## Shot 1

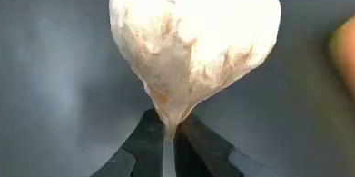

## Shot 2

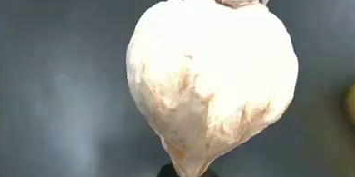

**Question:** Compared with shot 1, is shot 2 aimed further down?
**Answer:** No.

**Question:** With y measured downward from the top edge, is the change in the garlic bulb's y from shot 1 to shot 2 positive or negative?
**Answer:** Positive.

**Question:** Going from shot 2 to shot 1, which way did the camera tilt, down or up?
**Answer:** Down.

